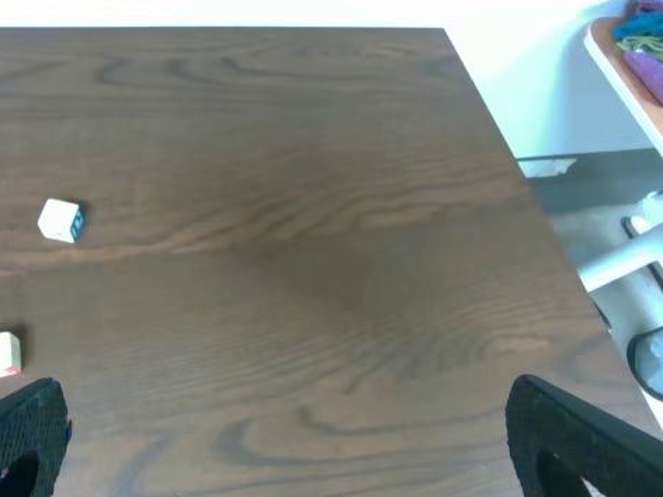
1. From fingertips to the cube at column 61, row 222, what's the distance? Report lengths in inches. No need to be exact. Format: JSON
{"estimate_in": 16}
